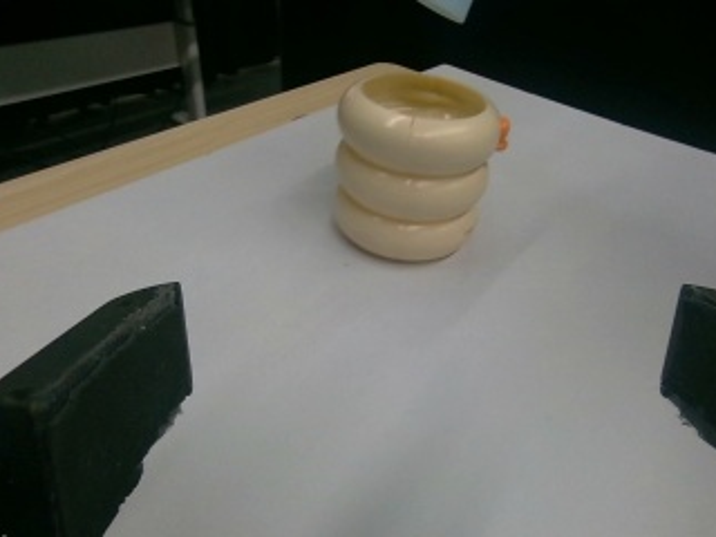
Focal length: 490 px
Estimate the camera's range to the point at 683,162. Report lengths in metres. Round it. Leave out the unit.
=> 0.51
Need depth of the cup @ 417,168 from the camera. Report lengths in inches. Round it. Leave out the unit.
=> 11
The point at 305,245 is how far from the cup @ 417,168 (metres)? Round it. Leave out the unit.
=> 0.10
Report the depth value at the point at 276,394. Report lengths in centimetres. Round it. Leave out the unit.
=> 24
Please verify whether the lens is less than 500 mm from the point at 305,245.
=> Yes.
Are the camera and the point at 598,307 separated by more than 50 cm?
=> No.
